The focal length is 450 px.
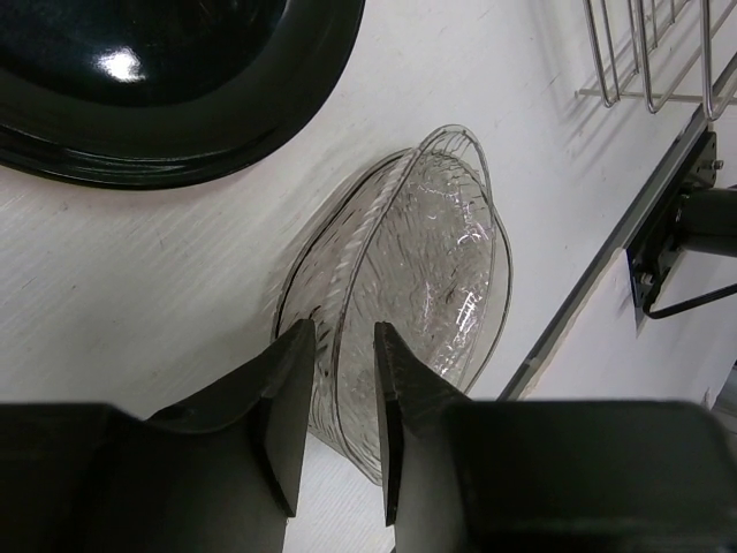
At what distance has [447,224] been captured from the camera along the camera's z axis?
22.7 cm

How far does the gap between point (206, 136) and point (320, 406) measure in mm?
108

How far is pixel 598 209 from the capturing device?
355 millimetres

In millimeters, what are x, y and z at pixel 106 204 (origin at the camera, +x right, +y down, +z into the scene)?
(-80, -24, 142)

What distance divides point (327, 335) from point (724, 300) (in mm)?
759

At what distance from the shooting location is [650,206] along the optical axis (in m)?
0.410

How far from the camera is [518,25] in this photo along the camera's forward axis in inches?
9.69

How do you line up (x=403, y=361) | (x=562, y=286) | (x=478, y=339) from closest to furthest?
(x=403, y=361) → (x=478, y=339) → (x=562, y=286)

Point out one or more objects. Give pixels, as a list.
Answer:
- clear plate (426, 255)

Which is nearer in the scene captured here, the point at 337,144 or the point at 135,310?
the point at 135,310

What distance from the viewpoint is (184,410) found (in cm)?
7.6

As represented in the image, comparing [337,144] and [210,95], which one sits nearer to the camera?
[210,95]

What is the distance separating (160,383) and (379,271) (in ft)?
0.330

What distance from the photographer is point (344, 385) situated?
191mm

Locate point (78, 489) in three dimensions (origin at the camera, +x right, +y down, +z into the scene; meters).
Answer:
(-0.021, 0.016, 0.034)

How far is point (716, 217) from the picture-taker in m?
0.410

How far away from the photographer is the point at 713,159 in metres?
0.481

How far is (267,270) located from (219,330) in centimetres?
3.0
